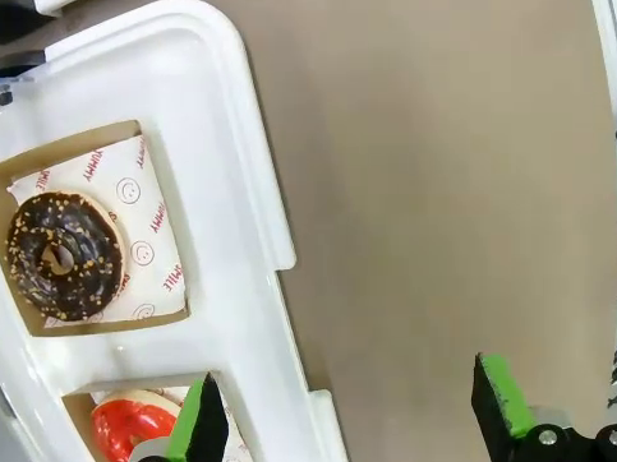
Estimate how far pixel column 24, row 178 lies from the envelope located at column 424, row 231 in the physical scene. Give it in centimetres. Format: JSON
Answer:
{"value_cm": null}
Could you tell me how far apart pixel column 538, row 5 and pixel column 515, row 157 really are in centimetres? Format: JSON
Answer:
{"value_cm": 10.7}
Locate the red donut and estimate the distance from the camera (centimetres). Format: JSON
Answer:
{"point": [132, 423], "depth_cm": 31.9}
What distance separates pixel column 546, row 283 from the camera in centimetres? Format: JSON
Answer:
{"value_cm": 31.4}
